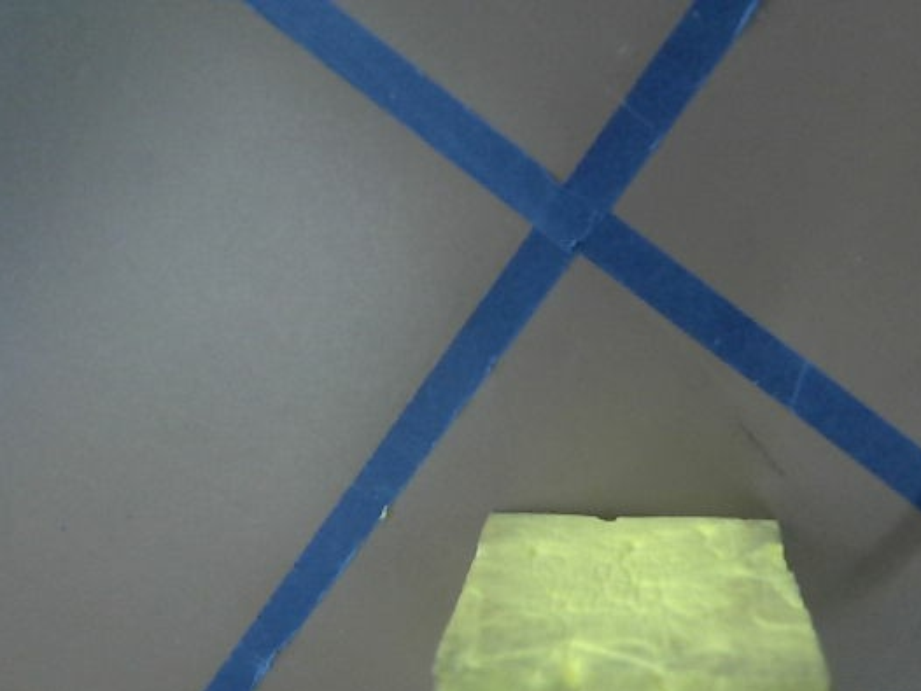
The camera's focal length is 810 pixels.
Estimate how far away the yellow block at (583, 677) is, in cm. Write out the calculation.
Actual span ≈ 5.8 cm
Opposite edges: (435, 677), (827, 677)
Apparent span = 827 − 435 = 392 px
Distance = focal length × actual span / apparent span = 810 × 5.8 / 392 = 12.0 cm
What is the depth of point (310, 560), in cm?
18.7
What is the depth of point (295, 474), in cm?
18.1
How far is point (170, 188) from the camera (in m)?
0.17
